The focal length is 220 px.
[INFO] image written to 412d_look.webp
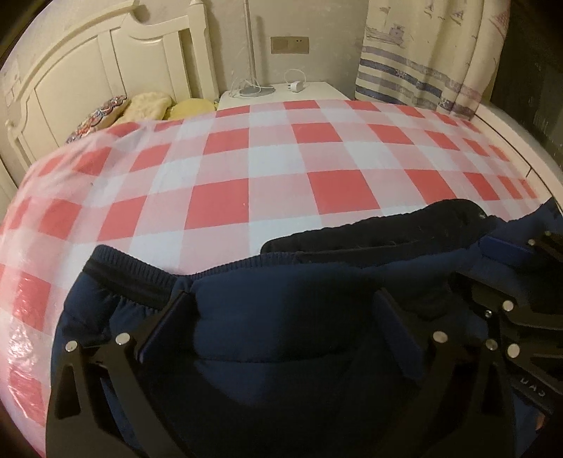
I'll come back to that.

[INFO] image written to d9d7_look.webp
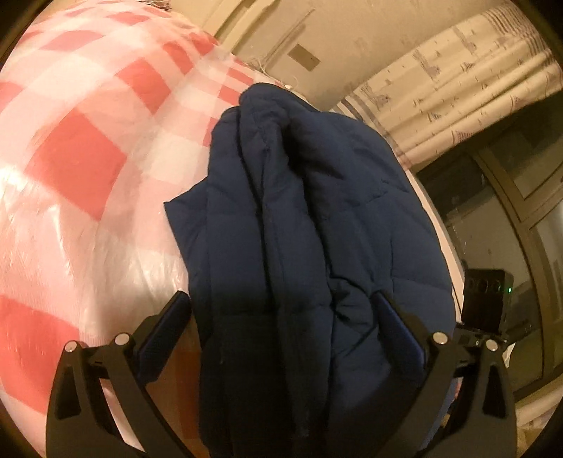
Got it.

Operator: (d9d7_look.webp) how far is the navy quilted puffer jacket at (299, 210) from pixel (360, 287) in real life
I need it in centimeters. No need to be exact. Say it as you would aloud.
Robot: five centimetres
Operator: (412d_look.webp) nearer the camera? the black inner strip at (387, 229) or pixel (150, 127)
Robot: the black inner strip at (387, 229)
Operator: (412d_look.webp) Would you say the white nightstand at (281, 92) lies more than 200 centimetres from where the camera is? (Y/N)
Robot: N
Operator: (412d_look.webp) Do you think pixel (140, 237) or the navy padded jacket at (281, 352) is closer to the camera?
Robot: the navy padded jacket at (281, 352)
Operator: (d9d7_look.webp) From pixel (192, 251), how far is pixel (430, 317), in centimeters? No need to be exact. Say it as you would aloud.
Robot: fourteen centimetres
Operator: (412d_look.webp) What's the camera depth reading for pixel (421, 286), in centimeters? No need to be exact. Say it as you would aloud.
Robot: ten centimetres
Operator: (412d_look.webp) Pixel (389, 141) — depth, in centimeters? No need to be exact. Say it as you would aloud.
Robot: twenty-five centimetres
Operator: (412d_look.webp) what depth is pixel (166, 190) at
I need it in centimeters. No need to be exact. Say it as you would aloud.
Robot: twenty centimetres
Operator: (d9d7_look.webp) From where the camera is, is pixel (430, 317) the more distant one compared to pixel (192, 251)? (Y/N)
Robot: N
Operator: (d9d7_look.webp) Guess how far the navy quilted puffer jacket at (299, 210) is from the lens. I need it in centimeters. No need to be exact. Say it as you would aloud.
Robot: twelve centimetres
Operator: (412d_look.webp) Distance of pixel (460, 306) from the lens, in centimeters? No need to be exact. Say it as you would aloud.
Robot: nine centimetres
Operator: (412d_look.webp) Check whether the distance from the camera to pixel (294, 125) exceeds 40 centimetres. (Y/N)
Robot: N
